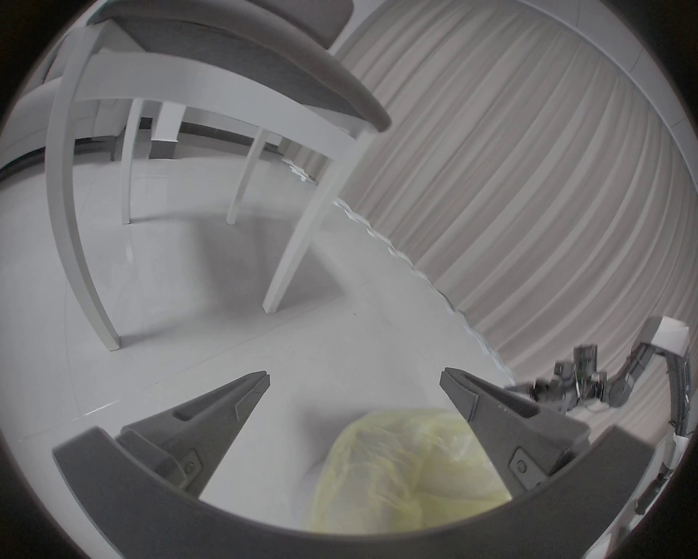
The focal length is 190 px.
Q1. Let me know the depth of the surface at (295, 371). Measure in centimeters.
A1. 36.1 centimeters.

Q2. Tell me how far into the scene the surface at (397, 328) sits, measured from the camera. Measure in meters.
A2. 0.679 meters.

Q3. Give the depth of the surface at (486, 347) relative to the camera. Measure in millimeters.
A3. 1082 millimeters.

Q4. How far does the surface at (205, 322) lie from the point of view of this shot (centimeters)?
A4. 31.7 centimeters.

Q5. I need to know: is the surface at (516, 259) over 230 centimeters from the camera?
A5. No.

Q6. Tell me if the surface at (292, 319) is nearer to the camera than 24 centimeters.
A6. No.

